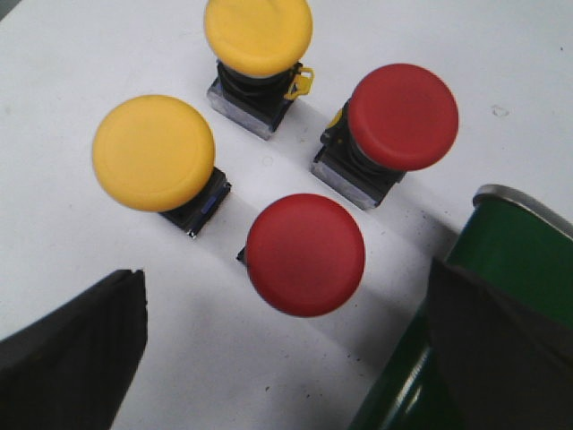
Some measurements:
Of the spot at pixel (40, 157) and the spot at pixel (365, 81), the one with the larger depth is the spot at pixel (40, 157).
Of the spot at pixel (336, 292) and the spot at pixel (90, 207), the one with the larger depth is the spot at pixel (90, 207).
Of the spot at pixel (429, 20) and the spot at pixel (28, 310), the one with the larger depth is the spot at pixel (429, 20).
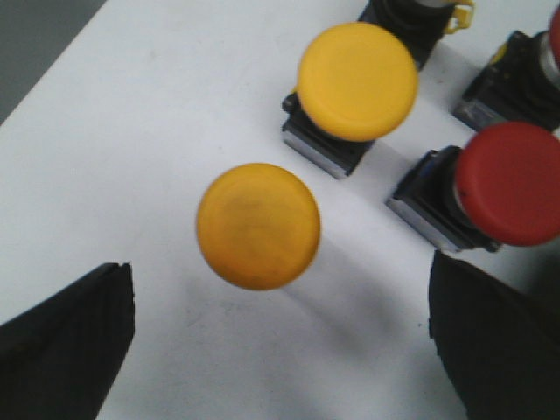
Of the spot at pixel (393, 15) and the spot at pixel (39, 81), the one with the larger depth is the spot at pixel (39, 81).
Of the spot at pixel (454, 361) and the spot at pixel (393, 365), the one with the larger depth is the spot at pixel (393, 365).
